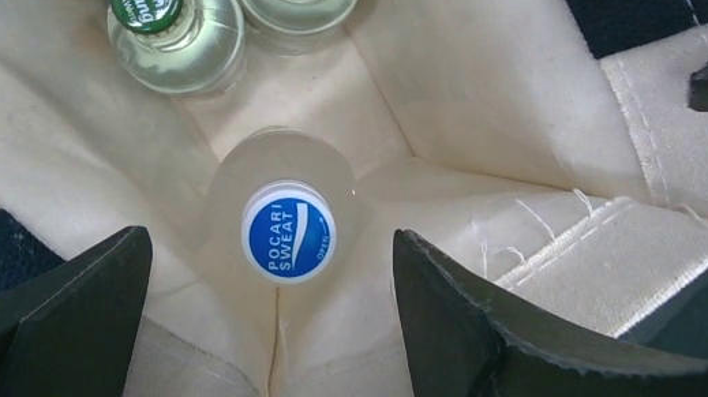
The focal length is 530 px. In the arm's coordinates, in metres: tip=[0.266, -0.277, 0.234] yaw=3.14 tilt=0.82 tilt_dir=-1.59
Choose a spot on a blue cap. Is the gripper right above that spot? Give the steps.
Blue cap: at (288, 227)
Going straight down, the gripper lands at: (270, 229)
Offset right in the image ≈ 0.005 m
Offset up in the image ≈ 0.001 m
Image right, in the arm's axes = (cos(yaw), sin(yaw)) = (cos(3.14), sin(3.14)) = (-1.000, 0.002)
Image up, in the arm's axes = (-sin(yaw), cos(yaw)) = (-0.002, -1.000)
Move = offset right · image right + offset up · image up = 0.005 · (-1.000, 0.002) + 0.001 · (-0.002, -1.000) = (-0.005, -0.001) m
New position = tip + move = (0.266, -0.277) + (-0.005, -0.001) = (0.261, -0.278) m
Distance to move = √((-0.005)² + (-0.001)²) = 0.005 m
Lined up (within 0.02 m)? 0.005 < 0.02, so yes
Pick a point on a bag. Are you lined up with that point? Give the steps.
Bag: at (501, 101)
Going straight down, the gripper lands at: (270, 229)
Offset right in the image ≈ 0.082 m
Offset up in the image ≈ 0.041 m
Image right, in the arm's axes = (cos(yaw), sin(yaw)) = (cos(3.14), sin(3.14)) = (-1.000, 0.002)
Image up, in the arm's axes = (-sin(yaw), cos(yaw)) = (-0.002, -1.000)
Move = offset right · image right + offset up · image up = 0.082 · (-1.000, 0.002) + 0.041 · (-0.002, -1.000) = (-0.082, -0.041) m
New position = tip + move = (0.266, -0.277) + (-0.082, -0.041) = (0.184, -0.318) m
Distance to move = √((-0.082)² + (-0.041)²) = 0.092 m
Lined up (within 0.02 m)? 0.092 ≥ 0.02, so no
